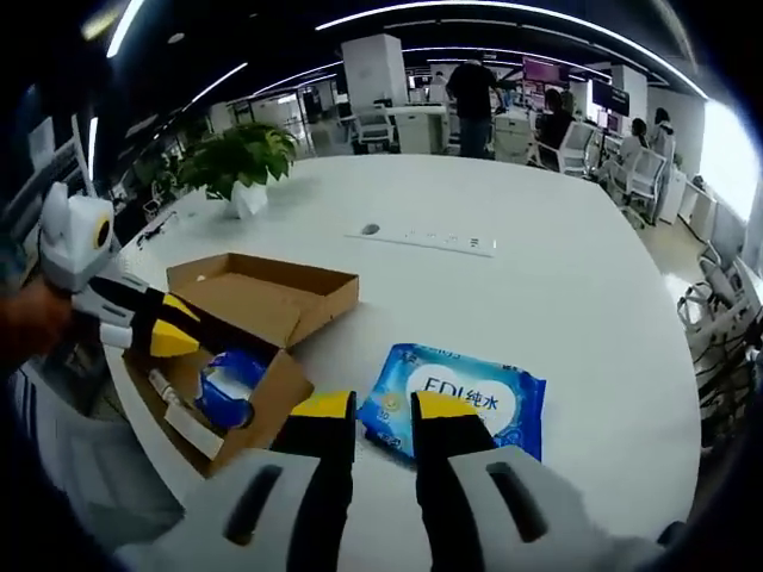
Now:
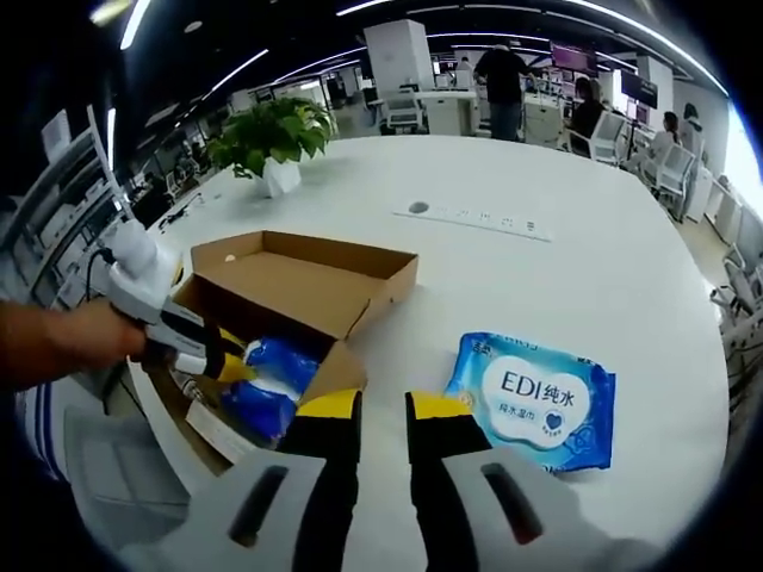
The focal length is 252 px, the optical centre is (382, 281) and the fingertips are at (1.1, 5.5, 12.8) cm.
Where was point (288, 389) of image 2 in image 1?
[244, 393]
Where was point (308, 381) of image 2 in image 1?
[255, 386]
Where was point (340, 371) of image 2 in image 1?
[284, 376]
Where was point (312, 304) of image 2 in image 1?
[265, 319]
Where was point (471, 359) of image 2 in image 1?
[397, 366]
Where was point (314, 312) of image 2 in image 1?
[263, 325]
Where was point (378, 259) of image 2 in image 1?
[322, 279]
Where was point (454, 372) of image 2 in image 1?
[380, 378]
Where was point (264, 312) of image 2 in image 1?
[224, 326]
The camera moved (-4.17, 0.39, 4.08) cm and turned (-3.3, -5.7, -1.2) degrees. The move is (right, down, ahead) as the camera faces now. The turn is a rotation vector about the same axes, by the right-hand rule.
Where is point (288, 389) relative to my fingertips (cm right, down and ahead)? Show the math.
Match in image 1: (244, 393)
Lens distortion: too large to triangulate
Estimated depth: about 21.3 cm
Right of the camera: about -8.9 cm
Down from the camera: about 10.3 cm
Offset = (right, down, depth) - fingertips = (-8.9, 10.3, 21.3) - (1.1, 5.5, 12.8) = (-10.0, 4.8, 8.5) cm
Between the fingers? no
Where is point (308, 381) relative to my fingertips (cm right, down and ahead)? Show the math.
Match in image 1: (255, 386)
Lens distortion: too large to triangulate
Estimated depth: about 21.0 cm
Right of the camera: about -6.8 cm
Down from the camera: about 9.2 cm
Offset = (right, down, depth) - fingertips = (-6.8, 9.2, 21.0) - (1.1, 5.5, 12.8) = (-7.9, 3.7, 8.2) cm
Between the fingers? no
